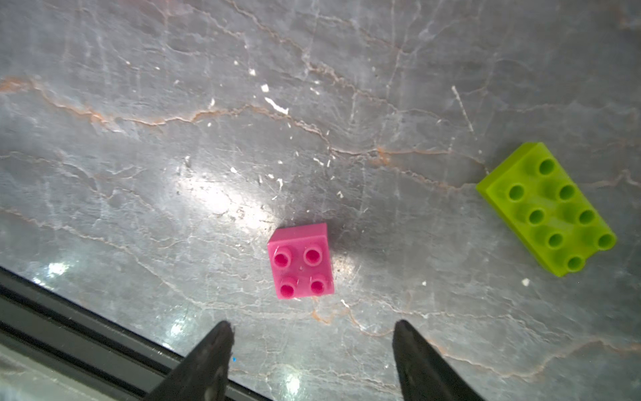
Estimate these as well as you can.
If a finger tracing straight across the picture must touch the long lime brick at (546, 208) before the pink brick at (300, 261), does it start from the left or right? right
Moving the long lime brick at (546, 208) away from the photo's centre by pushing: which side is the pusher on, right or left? left
